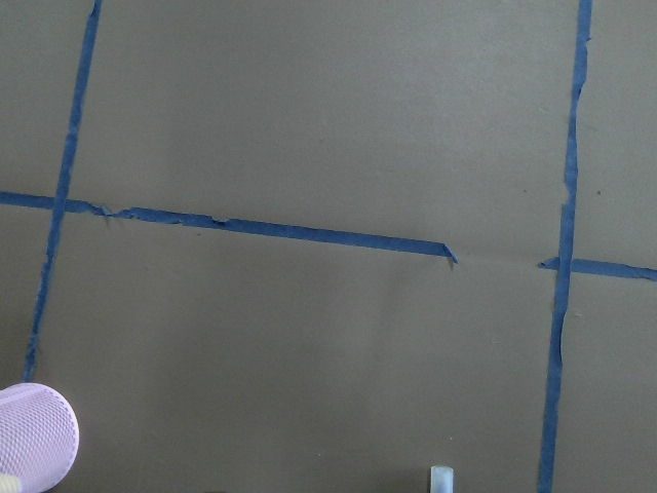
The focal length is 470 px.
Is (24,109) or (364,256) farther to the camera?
(24,109)

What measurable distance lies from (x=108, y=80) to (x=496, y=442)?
1.362 feet

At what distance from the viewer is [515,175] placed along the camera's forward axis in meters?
0.365

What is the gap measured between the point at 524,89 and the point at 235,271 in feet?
0.874

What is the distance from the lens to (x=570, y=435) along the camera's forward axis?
342 mm

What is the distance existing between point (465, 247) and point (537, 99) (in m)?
0.130

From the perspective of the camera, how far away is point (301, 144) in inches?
14.83

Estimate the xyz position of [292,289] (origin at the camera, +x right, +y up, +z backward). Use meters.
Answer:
(-0.029, -0.034, -0.365)

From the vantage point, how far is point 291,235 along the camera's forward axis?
14.54 inches

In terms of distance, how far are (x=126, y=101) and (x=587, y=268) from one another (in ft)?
1.264

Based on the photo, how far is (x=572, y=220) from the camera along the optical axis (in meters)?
0.359

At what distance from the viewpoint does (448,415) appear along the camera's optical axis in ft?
1.144

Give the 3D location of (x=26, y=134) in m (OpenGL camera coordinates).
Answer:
(-0.251, 0.091, -0.390)

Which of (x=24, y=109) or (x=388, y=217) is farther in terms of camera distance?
(x=24, y=109)

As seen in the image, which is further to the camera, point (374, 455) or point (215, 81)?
point (215, 81)

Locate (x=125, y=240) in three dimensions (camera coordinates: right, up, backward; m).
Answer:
(-0.162, 0.003, -0.376)

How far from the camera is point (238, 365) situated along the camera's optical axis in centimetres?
36.1

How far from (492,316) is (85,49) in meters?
0.393

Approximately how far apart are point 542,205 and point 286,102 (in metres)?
0.215

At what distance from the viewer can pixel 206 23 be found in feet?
1.287

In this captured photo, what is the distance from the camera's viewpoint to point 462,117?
0.372 meters
